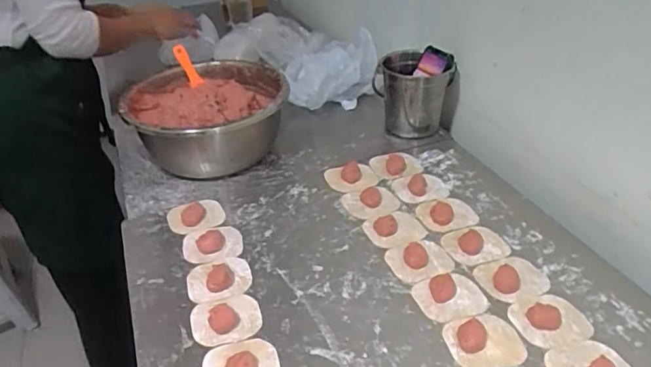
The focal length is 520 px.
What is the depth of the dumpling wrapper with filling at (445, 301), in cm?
65.7
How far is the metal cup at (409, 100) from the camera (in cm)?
97.6
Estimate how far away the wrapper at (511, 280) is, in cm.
67.7
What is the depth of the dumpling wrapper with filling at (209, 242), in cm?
76.0
